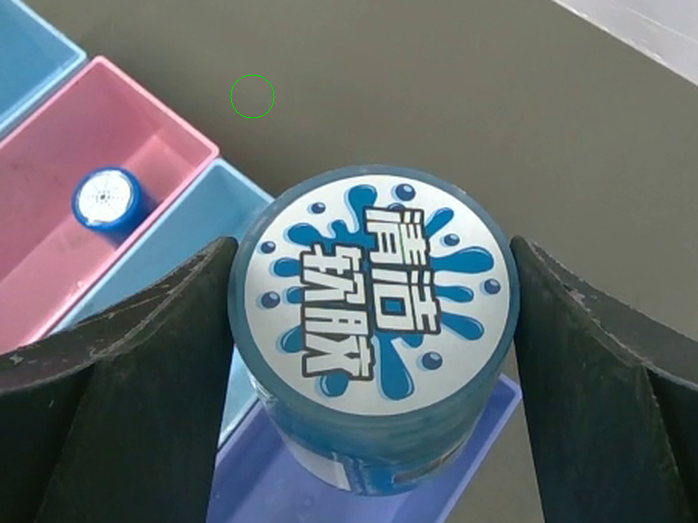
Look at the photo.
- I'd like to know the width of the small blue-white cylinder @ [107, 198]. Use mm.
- Approx. 29 millimetres.
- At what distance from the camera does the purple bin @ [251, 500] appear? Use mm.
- Approx. 259 millimetres.
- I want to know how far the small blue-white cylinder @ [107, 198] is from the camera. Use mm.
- Approx. 242 millimetres.
